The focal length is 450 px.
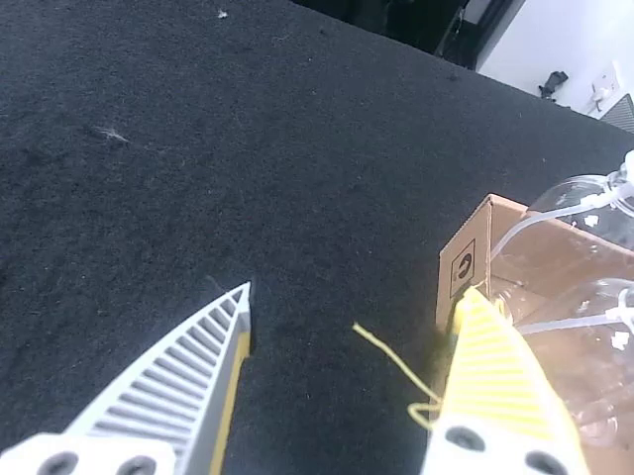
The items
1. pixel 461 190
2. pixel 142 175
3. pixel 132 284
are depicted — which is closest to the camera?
pixel 132 284

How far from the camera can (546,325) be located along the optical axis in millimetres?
153

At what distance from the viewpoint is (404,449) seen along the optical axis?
186mm

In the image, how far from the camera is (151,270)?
0.666ft

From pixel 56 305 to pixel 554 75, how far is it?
172.5 centimetres

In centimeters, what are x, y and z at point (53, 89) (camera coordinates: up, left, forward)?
(7.7, 13.7, 24.7)

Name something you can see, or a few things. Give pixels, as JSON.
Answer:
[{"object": "loose yellow thread", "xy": [396, 360]}]

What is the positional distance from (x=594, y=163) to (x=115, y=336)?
341mm

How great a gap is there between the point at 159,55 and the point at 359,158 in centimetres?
14.1

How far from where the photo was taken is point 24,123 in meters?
0.23

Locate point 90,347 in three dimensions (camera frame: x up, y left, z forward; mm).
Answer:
(-46, 85, 179)

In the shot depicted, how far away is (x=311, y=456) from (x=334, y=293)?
0.07 m

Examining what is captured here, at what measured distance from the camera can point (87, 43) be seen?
27.4cm

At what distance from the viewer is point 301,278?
0.722 ft

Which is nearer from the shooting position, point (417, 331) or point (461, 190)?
point (417, 331)

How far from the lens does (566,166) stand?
12.81 inches

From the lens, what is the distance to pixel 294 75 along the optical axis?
30.9 cm
